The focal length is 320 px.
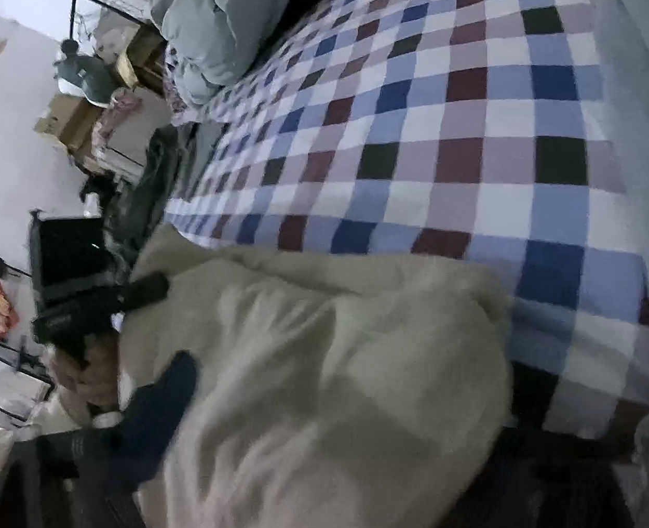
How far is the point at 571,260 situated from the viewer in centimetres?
8.5

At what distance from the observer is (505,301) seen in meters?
0.098

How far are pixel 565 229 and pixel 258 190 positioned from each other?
20.6 cm

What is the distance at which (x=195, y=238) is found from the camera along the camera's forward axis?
29.9 centimetres

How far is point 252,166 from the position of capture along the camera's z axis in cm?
26.0

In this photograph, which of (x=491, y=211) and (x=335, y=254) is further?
(x=335, y=254)

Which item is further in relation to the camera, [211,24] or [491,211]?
[211,24]

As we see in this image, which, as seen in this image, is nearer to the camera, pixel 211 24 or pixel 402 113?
pixel 402 113

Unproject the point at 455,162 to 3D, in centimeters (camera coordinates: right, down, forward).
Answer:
(5.9, -4.5, 13.1)

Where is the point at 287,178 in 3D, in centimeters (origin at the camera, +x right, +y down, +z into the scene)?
(-2.5, -5.9, 21.4)

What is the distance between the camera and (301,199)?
19.6 cm

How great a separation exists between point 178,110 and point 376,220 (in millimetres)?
1079

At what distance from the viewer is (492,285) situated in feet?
0.324

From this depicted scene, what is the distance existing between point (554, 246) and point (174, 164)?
0.569 m

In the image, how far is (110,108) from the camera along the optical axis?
1125mm

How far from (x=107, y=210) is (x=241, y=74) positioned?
166.5cm

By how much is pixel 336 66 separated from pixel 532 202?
195 millimetres

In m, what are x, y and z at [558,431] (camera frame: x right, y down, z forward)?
(0.075, 0.052, 0.070)

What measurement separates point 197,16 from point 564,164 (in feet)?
1.497

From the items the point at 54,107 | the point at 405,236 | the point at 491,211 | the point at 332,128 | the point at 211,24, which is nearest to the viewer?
the point at 491,211

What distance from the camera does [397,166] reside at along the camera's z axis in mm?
153

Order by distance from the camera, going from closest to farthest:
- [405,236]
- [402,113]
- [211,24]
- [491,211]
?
[491,211], [405,236], [402,113], [211,24]

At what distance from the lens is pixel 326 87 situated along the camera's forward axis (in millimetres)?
223
